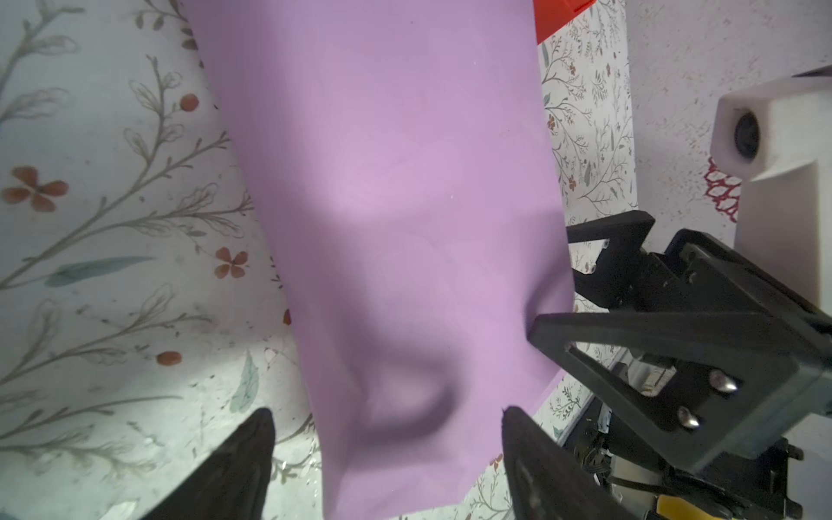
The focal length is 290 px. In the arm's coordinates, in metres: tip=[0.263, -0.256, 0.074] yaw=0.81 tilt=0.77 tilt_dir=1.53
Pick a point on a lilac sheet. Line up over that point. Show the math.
Lilac sheet: at (382, 105)
Where the gripper would land: (306, 363)
Error right in the picture ≈ -0.003 m
Error up in the picture ≈ 0.095 m
Picture right, in the arm's axes = (cos(yaw), sin(yaw)) = (cos(0.81), sin(0.81)) = (0.689, 0.724)
Picture up, in the arm's axes = (-sin(yaw), cos(yaw)) = (-0.724, 0.689)
Move = error right × picture right + error up × picture up = -0.003 × (0.689, 0.724) + 0.095 × (-0.724, 0.689) = (-0.071, 0.063) m
New position = tip + move = (0.263, -0.256) + (-0.071, 0.063) = (0.192, -0.193) m
Length of the move = √((-0.071)² + 0.063²) = 0.095 m
Lined up before the move (within 0.02 m)? 0.095 ≥ 0.02, so no
